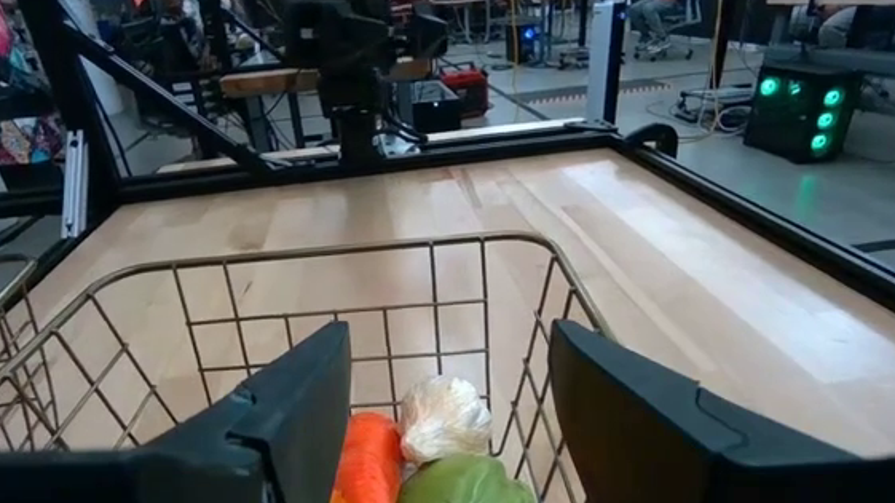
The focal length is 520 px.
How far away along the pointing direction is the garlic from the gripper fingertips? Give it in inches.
approx. 2.7 in
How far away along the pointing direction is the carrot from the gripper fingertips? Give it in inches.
approx. 1.8 in
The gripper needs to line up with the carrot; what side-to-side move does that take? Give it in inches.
left: 0.9 in
